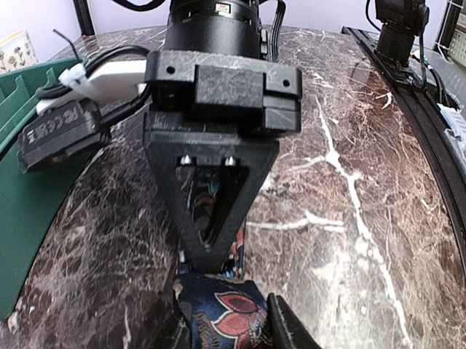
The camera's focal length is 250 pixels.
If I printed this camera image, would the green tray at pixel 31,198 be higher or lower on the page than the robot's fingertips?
higher
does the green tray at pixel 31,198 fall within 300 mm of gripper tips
yes
